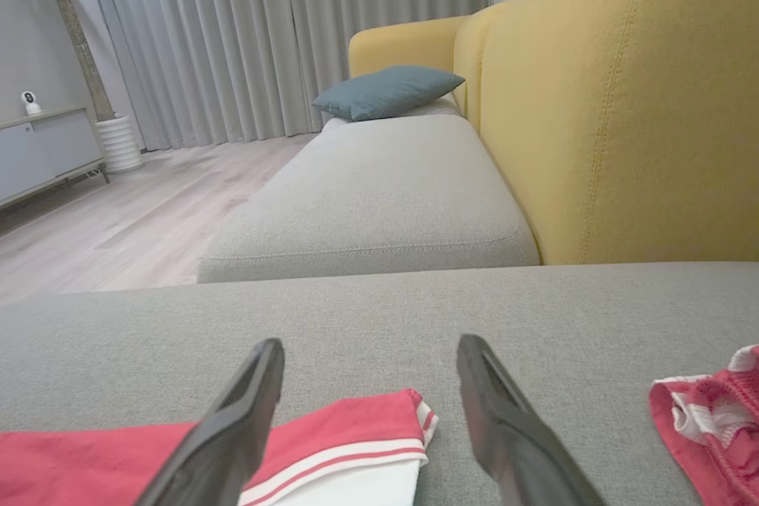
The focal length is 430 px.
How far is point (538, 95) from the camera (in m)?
0.679
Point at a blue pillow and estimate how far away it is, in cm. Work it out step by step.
Position in the image: (381, 94)
Opposite edges: (327, 111), (450, 73)
Apparent size = √((450 − 327)² + (111 − 73)²) = 129 px
Physical size ≈ 49.6 cm
Distance = focal length × physical size ÷ apparent size = 430 × 49.6 ÷ 129 = 165.3 cm
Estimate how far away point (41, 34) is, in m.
2.739
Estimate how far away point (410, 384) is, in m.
0.309
